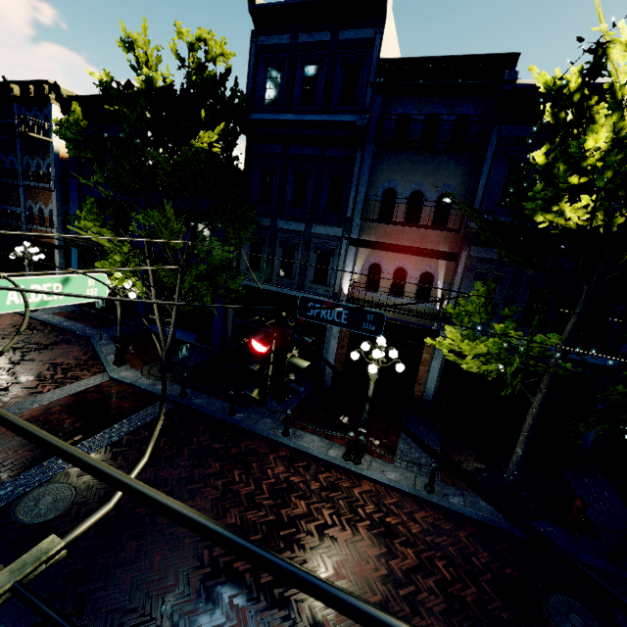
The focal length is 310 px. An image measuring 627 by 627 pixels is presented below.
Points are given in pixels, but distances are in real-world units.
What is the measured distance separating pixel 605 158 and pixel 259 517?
9365 millimetres

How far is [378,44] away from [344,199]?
16.8 feet

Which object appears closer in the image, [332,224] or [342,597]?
[342,597]

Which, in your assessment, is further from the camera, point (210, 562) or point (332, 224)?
point (332, 224)

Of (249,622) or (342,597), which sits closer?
(342,597)

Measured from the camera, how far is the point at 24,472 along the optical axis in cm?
720

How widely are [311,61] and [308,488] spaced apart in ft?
47.5

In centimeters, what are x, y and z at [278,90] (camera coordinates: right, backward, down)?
(-139, -1252, -890)

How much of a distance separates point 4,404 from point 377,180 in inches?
560

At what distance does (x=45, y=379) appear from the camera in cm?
1101

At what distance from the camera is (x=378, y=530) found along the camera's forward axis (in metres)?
7.10

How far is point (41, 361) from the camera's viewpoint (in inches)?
481

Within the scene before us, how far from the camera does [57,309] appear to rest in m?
17.8

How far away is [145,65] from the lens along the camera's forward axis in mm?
9359

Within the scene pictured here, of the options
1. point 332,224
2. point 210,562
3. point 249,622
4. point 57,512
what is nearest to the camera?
point 249,622

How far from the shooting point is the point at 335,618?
17.5 feet

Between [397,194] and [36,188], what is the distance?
19.1m

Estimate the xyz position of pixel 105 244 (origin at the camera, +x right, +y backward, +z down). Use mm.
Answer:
(-7787, -11727, -2584)

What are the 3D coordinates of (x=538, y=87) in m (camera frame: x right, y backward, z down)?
(6.38, -8.90, -6.41)

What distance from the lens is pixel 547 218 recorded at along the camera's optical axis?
6.09 m

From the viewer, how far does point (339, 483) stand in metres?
8.30

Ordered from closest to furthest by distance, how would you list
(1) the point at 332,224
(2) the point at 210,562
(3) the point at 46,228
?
(2) the point at 210,562, (1) the point at 332,224, (3) the point at 46,228

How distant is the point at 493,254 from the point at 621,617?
9058mm
